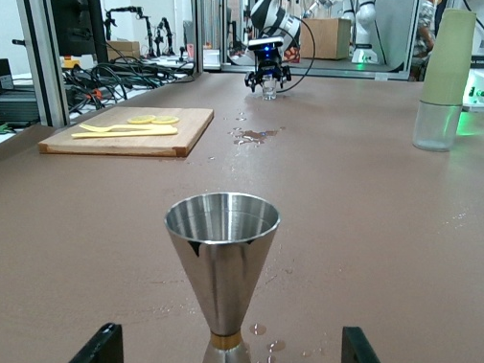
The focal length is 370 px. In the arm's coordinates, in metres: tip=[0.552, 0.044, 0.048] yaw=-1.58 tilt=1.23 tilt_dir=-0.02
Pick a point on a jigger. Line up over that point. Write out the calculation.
Jigger: at (222, 304)
Spot straight below the gripper: (233, 333)
Offset right in the picture ≈ -0.004 m
Offset up in the picture ≈ -0.002 m
Picture right, in the arm's axes = (cos(yaw), sin(yaw)) = (cos(-1.58), sin(-1.58)) = (-0.009, -1.000)
Picture up, in the arm's axes = (-sin(yaw), cos(yaw)) = (1.000, -0.009)
Move = offset right × picture right + offset up × picture up = -0.004 × (-0.009, -1.000) + (-0.002) × (1.000, -0.009) = (-0.002, 0.004) m
Goal = tip + move = (0.552, 0.044) + (-0.002, 0.004) = (0.550, 0.048) m
Length of the move = √((-0.002)² + 0.004²) = 0.004 m
Lined up to begin with (within 0.02 m)? 0.004 < 0.02, so yes
